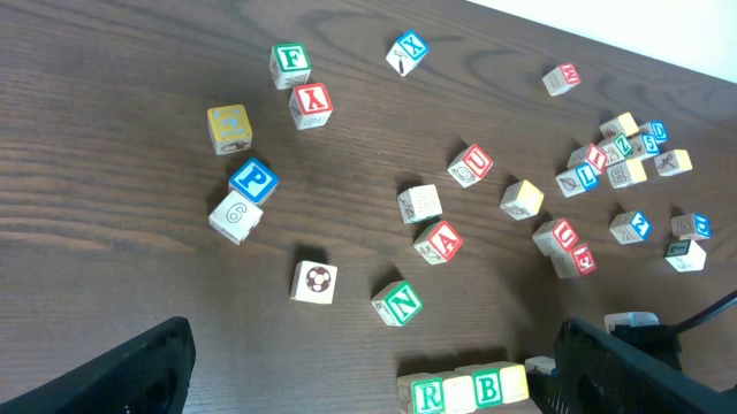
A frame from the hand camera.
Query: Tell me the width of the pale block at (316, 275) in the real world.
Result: About 1.3 inches, judging by the image.
